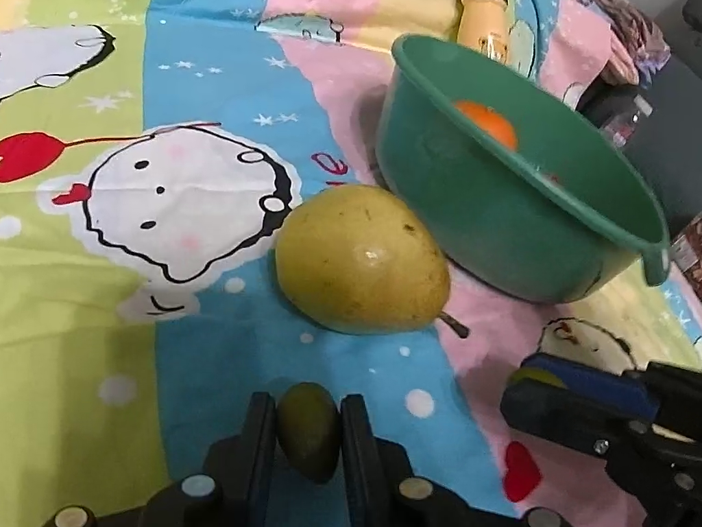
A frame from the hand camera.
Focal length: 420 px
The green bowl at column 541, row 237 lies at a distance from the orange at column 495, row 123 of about 0.124 metres.
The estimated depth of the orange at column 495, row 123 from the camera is 0.248 metres.
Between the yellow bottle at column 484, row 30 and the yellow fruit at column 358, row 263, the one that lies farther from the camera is the yellow bottle.
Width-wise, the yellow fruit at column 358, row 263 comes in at 0.060 metres.
